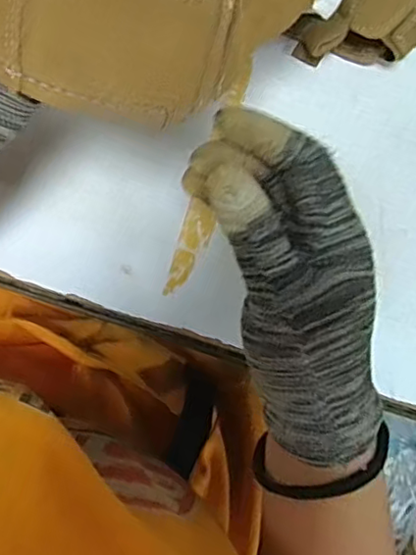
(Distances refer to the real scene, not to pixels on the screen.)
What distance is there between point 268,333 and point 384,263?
0.648ft

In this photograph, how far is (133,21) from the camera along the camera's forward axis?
19.4 centimetres

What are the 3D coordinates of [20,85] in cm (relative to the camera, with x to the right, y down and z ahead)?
(-7.0, -7.2, 21.5)

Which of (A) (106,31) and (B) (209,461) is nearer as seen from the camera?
(A) (106,31)

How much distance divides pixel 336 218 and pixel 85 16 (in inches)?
5.60

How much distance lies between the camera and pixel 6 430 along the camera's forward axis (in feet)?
1.009

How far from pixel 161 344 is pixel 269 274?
13.30 inches

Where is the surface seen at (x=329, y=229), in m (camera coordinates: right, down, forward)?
(0.052, -0.022, 0.280)

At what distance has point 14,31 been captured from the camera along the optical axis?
19.9 centimetres

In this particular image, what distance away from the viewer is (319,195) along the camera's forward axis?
0.282m

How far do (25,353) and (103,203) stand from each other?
0.154 meters

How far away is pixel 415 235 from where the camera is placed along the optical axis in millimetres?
446

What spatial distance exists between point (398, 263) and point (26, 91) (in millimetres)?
305

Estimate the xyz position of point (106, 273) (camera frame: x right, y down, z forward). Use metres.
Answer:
(-0.069, -0.004, 0.404)

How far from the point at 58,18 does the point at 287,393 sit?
0.603 feet

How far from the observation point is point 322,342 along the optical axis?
0.270 metres

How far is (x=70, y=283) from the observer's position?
0.401m

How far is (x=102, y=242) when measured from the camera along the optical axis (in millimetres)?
406

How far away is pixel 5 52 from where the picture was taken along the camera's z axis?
20.6 centimetres
